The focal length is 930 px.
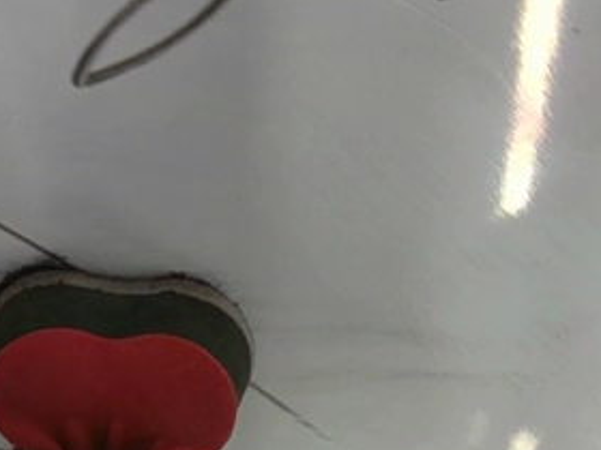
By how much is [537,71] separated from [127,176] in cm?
5.1

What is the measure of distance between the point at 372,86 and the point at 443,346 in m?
0.04

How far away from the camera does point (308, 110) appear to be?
119mm

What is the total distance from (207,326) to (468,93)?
43mm

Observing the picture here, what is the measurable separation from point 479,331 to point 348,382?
2.0cm

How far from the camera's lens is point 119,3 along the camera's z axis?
109 mm

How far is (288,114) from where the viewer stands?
0.390 feet

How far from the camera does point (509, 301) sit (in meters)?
0.14

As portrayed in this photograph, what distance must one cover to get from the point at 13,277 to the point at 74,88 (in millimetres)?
29

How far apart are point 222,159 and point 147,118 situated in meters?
0.01

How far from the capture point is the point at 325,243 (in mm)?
130

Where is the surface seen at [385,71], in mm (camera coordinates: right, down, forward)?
(9, -18, 118)

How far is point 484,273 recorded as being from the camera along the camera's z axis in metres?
0.14

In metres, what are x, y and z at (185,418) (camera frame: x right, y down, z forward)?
(-0.015, 0.025, 0.116)

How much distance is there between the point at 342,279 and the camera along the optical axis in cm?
13.3

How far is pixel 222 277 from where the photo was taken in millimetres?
130

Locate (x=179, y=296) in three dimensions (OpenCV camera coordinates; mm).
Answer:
(-16, 9, 120)

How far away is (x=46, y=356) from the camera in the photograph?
11.0cm
